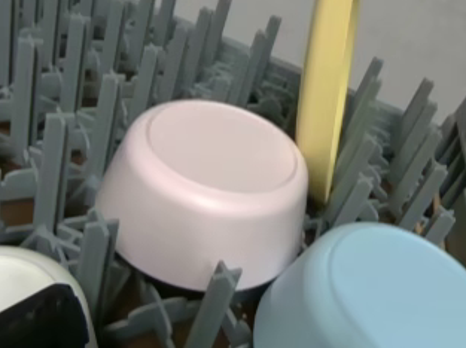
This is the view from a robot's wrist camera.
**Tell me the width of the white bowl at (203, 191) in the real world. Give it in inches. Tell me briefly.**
About 4.1in.

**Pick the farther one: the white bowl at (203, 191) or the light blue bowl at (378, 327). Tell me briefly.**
Looks like the white bowl.

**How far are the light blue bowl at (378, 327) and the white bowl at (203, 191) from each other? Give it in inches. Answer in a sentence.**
It comes to 3.8in.

